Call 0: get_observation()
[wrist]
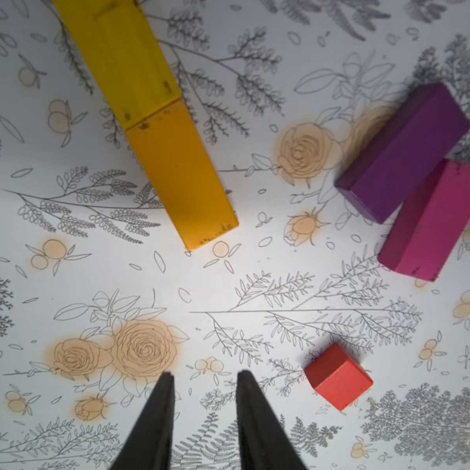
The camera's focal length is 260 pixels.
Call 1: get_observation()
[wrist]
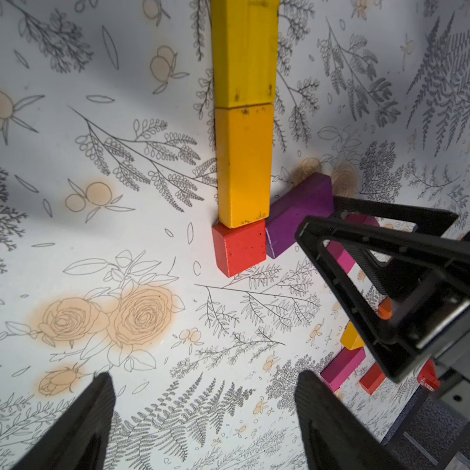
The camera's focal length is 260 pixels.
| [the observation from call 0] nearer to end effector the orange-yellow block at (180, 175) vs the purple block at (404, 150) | The orange-yellow block |
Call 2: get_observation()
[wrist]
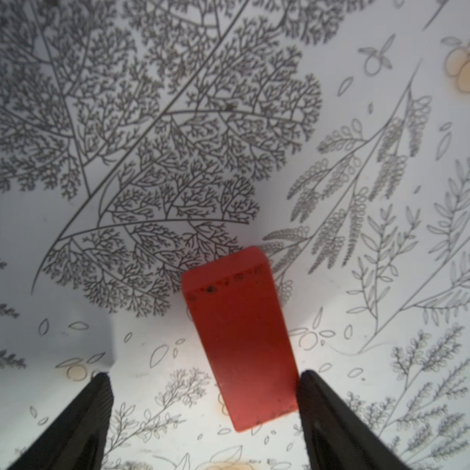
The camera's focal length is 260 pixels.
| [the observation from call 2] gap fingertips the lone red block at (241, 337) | 1 in |
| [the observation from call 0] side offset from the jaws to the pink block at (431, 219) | 5 in to the right |
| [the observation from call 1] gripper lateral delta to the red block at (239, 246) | 1 in to the right |
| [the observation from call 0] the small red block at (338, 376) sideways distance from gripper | 3 in to the right |
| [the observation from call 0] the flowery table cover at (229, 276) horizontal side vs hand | Right |
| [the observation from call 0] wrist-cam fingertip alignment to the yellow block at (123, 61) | 1 in to the left, 4 in up |
